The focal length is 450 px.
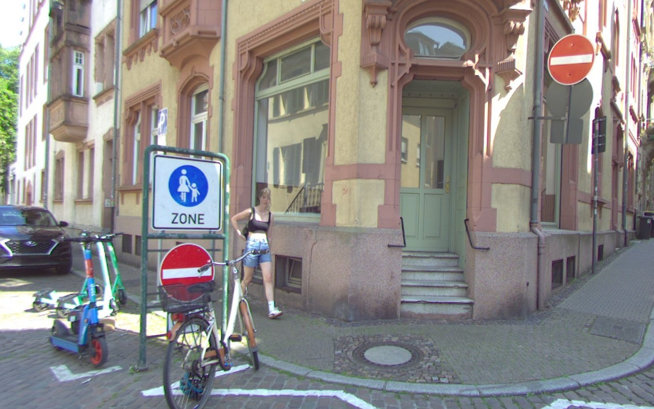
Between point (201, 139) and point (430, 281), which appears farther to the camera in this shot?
point (201, 139)

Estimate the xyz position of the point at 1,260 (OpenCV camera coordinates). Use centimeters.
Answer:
(-701, 116, 977)

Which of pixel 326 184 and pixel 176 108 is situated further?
pixel 176 108

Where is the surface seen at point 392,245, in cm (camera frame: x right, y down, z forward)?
(85, 51, 574)

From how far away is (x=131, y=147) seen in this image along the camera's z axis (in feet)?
42.9

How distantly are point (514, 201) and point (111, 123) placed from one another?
491 inches

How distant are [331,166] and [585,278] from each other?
18.8 ft

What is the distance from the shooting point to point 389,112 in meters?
5.91

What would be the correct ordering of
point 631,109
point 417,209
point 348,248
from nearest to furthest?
point 348,248
point 417,209
point 631,109

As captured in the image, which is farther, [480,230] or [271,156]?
[271,156]

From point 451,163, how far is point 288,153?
3.56 metres

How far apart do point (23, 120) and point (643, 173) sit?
120 feet

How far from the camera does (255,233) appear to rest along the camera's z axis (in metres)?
6.36

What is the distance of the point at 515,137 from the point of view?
19.5 feet

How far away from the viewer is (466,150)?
6.44 metres

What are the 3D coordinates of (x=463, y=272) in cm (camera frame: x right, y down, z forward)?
(194, 93, 627)

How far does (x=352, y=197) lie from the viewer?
5.97 m

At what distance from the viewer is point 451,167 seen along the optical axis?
22.7ft

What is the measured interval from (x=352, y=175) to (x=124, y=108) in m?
9.65

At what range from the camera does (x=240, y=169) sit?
822cm

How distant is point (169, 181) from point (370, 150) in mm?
2602

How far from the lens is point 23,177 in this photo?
96.5ft

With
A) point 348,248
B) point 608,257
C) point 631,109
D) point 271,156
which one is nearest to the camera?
point 348,248
